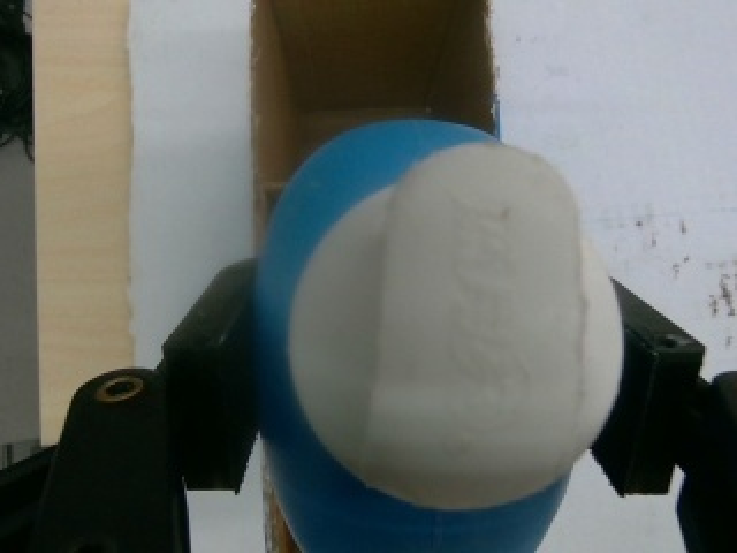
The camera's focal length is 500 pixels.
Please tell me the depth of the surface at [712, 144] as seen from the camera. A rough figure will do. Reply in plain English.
The depth is 37cm.

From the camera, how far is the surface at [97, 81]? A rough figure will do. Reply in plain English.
Somewhere near 39cm.

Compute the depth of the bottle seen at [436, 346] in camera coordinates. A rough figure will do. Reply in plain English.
Roughly 6cm.

